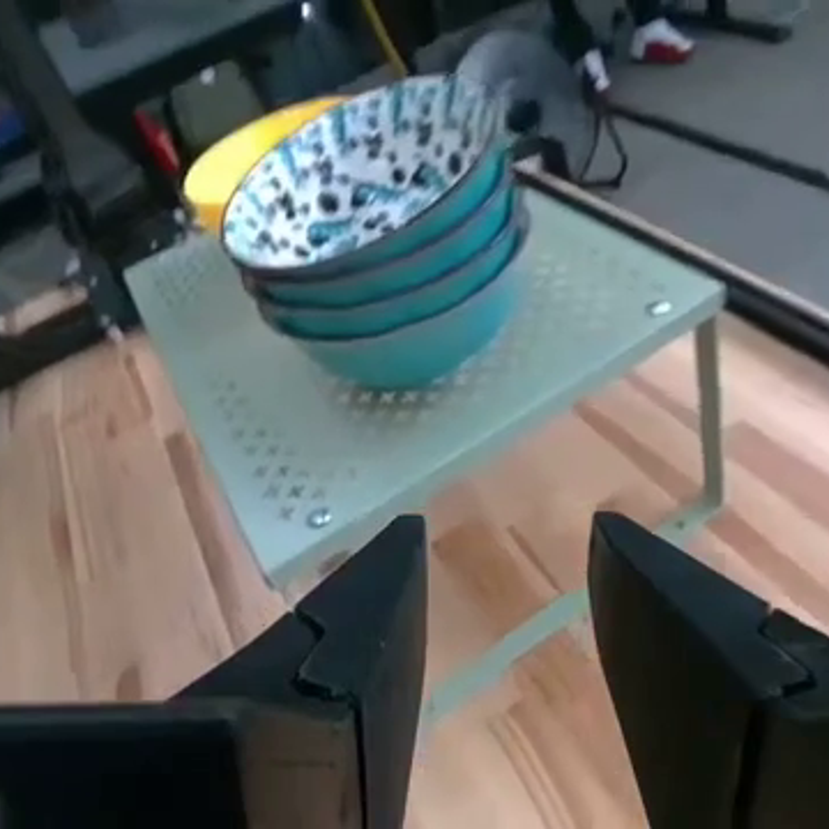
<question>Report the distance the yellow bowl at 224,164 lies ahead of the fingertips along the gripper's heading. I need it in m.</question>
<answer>About 0.38 m</answer>
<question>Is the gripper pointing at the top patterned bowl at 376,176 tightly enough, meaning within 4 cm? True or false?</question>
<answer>False</answer>
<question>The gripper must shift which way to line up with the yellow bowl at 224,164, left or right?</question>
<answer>Left</answer>
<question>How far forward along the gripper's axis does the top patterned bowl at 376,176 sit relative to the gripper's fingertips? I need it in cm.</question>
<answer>About 26 cm</answer>
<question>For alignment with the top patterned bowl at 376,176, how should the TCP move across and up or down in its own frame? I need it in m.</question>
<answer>0.04 m to the left and 0.04 m up</answer>
